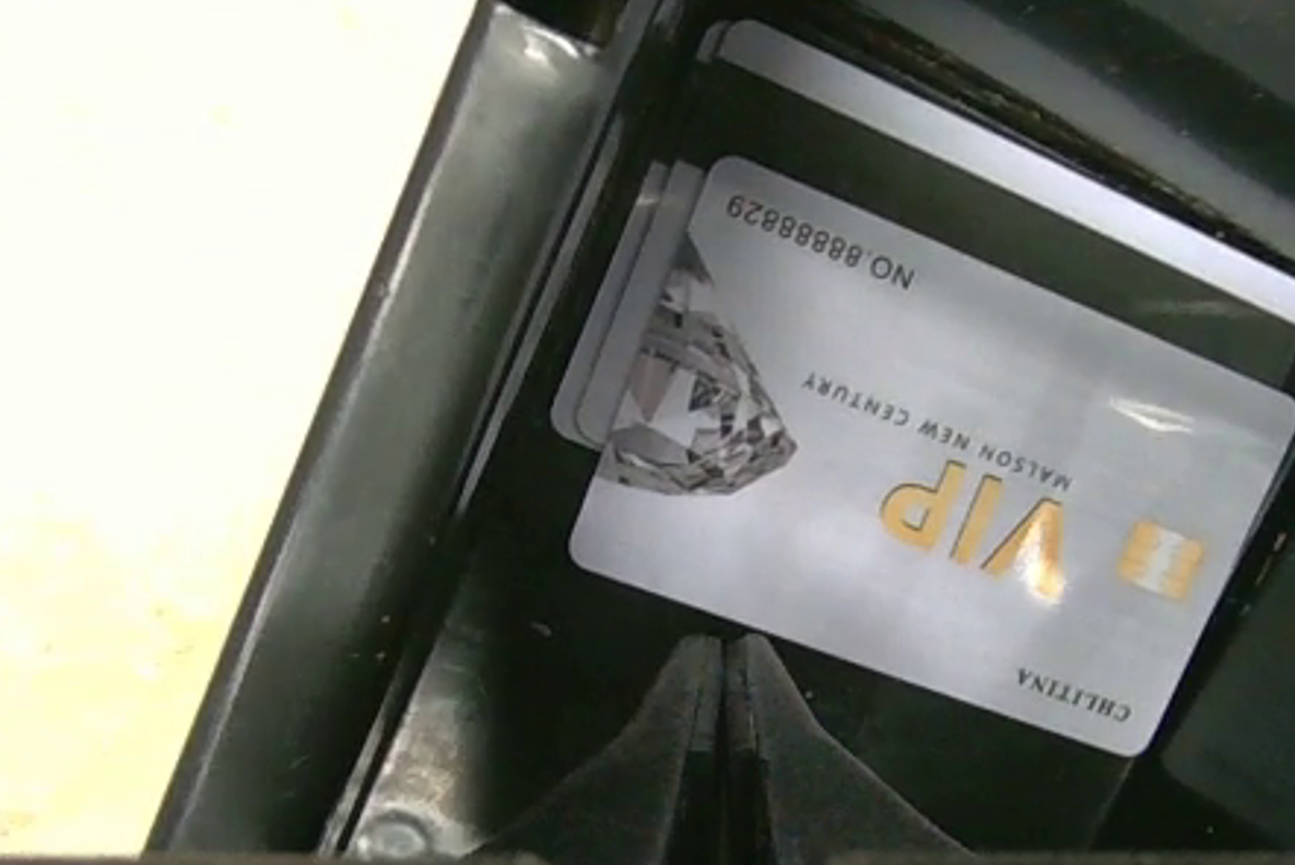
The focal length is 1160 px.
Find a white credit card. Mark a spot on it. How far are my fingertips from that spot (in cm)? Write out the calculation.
Where the fingertips would meet: at (722, 660), depth ≈ 15.0 cm
White credit card: at (883, 455), depth ≈ 14.8 cm
Ahead = object depth - fingertip depth = 14.8 - 15.0 = -0.2 cm
Right of the fingertips ≈ 2.1 cm
Down from the fingertips ≈ -2.6 cm
Straight-line distance = √(ahead² + right² + down²) = √((-0.2)² + 2.1² + (-2.6)²) = 3.3 cm
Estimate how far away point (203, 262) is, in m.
0.14
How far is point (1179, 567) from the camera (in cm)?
15.7
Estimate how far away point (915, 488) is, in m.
0.15
